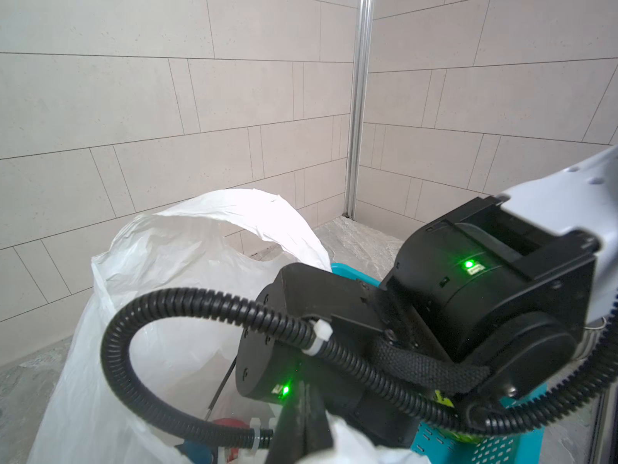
Looking through the camera, the surface at (226,145) is about 642 millimeters away.
Looking through the camera, the surface at (155,70) is about 500 millimeters away.
Looking through the camera, the surface at (514,121) is about 620 millimeters away.
